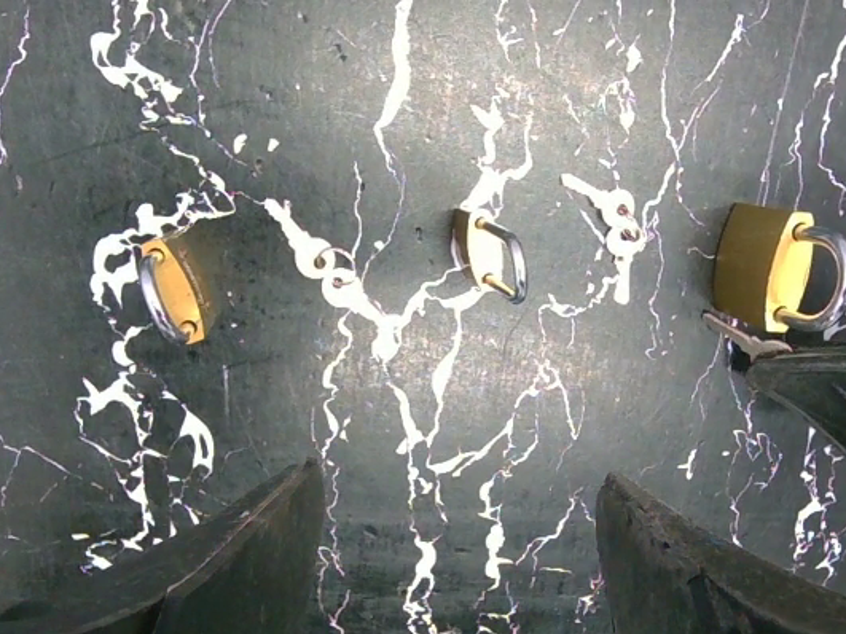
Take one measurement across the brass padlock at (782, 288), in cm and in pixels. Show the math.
Actual size ≈ 4.7 cm
Opposite edges: (774, 331), (798, 213)
Apparent size = √((798 - 774)² + (331 - 213)²) = 120 px
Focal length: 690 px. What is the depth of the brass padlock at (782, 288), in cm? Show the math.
Depth = focal length · actual size / apparent size = 690 · 4.7 / 120 = 27.0 cm
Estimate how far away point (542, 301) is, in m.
0.294
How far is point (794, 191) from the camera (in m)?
0.302
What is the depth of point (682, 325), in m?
0.312
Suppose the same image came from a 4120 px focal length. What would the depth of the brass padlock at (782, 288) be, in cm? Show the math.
Depth = focal length · actual size / apparent size = 4120 · 4.7 / 120 = 161.4 cm
